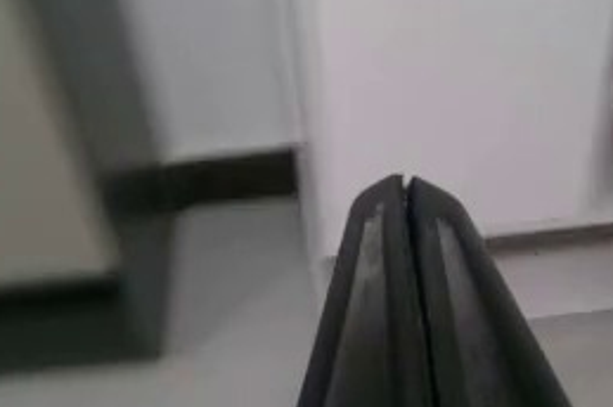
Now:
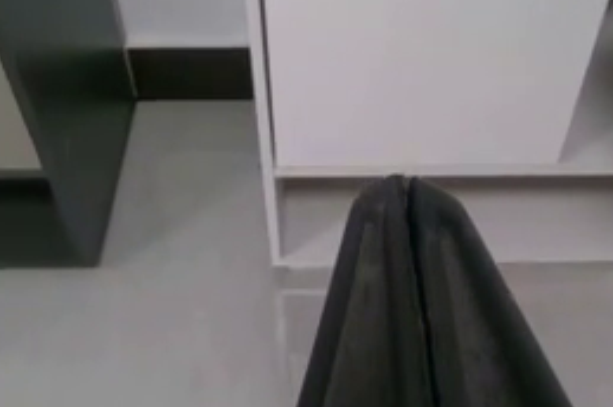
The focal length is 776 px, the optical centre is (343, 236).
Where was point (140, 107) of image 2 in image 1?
[184, 216]
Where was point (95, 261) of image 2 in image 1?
[161, 355]
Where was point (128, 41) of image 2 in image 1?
[169, 157]
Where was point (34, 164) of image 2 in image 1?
[101, 263]
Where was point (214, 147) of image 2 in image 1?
[260, 245]
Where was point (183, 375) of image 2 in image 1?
out of view
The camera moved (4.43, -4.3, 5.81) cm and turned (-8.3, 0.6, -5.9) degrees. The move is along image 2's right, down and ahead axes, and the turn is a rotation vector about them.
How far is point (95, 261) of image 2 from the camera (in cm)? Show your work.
In image 1: (161, 355)
Lens distortion: small
Without the rotation = (161, 355) rotated by (8.3, -0.6, 5.9) degrees = (149, 222)
Parallax in x = 149 - 95 = 54 px
Pixels from centre = 149 - 343 = -194 px
Depth = (focal length × move right - pixels from centre × move ahead) / parallax = (776 × 4.43 - (-194) × 5.81) / 54 = (3437.68 - (-1127.14)) / 54 = 4564.82 / 54 = 84.5 cm
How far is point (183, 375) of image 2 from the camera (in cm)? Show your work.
In image 1: out of view, so can't triangulate
Depth ≈ 76.7 cm
